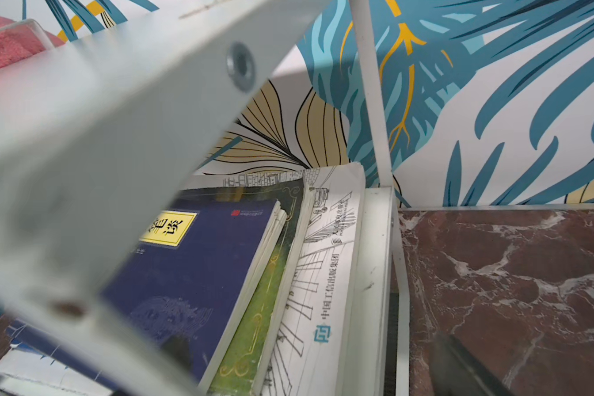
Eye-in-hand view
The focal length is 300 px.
Query: you're the gripper. is the blue book near (184, 284) less than 8.7 cm from your fingertips?
(A) No
(B) Yes
Result: A
Query: To get the tool pointing straight at the green-covered book near (240, 375), which way do I go and by how much?
(A) 3.7 cm to the right, 6.9 cm down
(B) 3.7 cm to the left, 6.9 cm down
(C) 3.7 cm to the left, 6.9 cm up
(D) 3.7 cm to the right, 6.9 cm up
Result: B
Query: Compute the depth of the yellow label near (166, 231) in camera coordinates.
(A) 46.7 cm
(B) 24.6 cm
(C) 13.0 cm
(D) 88.6 cm
Result: B
Query: Does the yellow label near (166, 231) appear on the right-hand side relative to the gripper?
(A) Yes
(B) No
Result: B
